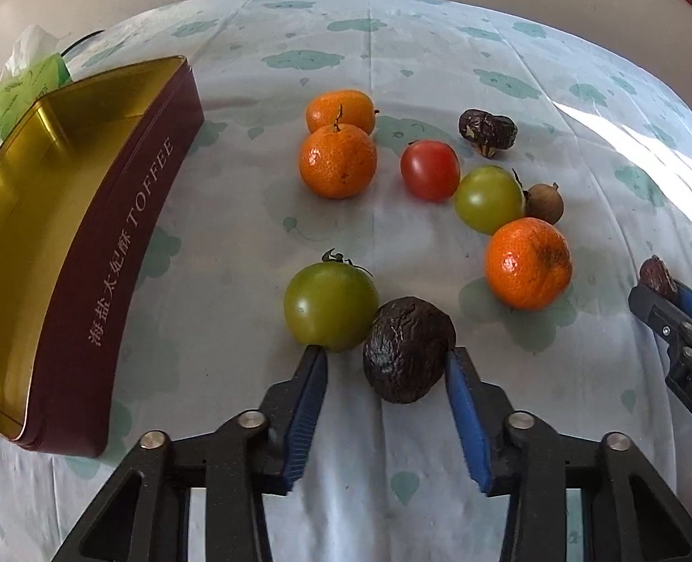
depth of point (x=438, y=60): 25.9 cm
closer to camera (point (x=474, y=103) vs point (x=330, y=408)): point (x=330, y=408)
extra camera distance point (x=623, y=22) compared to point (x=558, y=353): 25.8 cm
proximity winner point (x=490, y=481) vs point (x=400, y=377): point (x=490, y=481)
